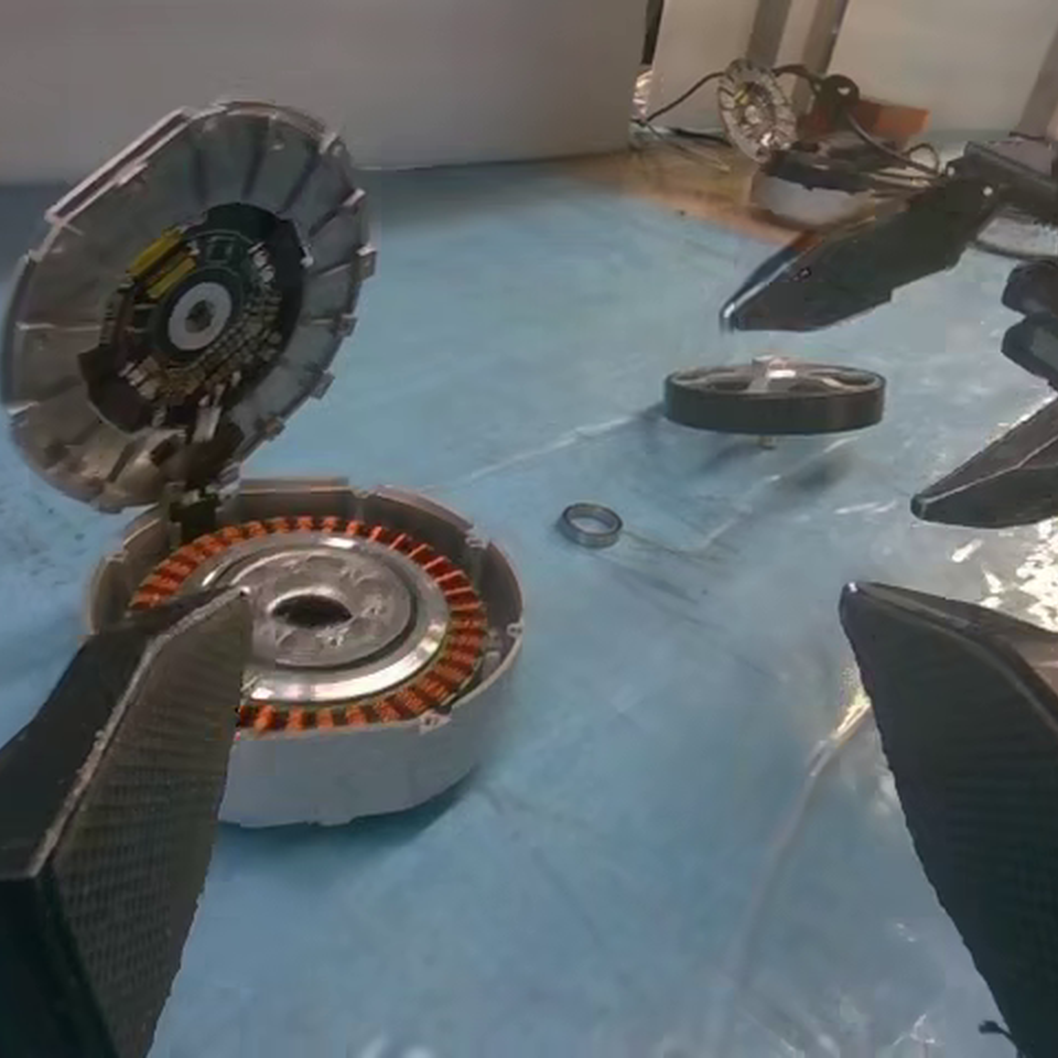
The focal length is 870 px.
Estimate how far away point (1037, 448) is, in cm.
16.2
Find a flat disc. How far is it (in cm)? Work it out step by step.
Pixel: (772, 397)
Edges: (664, 396), (884, 396)
Span in pixels = 884 - 664 = 220 px
Physical span ~ 7.9 cm
Depth = focal length * physical span / span in pixels = 870 * 7.9 / 220 = 31.2 cm
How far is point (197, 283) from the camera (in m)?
0.176
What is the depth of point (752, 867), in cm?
17.6
